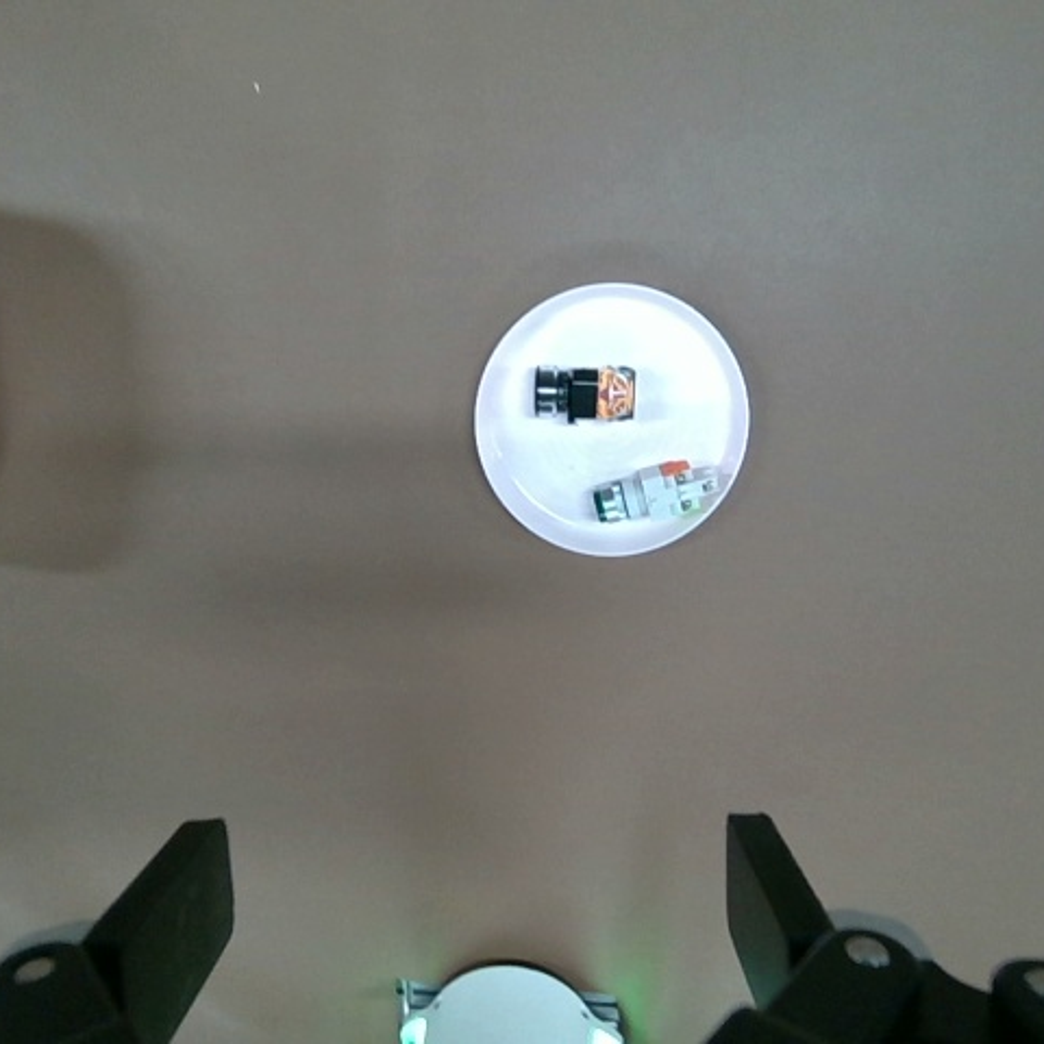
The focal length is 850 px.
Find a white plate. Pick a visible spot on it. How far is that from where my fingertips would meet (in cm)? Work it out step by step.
Where the fingertips would meet: pixel (478, 832), depth ≈ 16.4 cm
White plate: pixel (544, 466), depth ≈ 59.2 cm
Ahead = object depth - fingertip depth = 59.2 - 16.4 = 42.8 cm
Right of the fingertips ≈ 1.9 cm
Down from the fingertips ≈ -10.1 cm
Total distance = √(ahead² + right² + down²) = √(42.8² + 1.9² + (-10.1)²) = 44.0 cm
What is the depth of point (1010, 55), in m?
0.512
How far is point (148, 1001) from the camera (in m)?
0.120
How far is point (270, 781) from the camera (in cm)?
67.8
